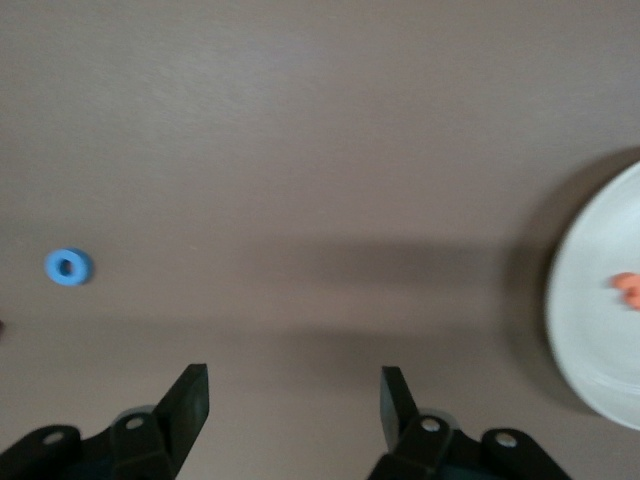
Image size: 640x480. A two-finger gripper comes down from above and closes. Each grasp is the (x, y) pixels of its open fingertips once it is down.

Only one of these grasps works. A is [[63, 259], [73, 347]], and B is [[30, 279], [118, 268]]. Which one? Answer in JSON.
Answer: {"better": "B", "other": "finger_hits_object"}

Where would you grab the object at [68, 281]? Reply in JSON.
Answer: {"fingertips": [[56, 233], [88, 297]]}

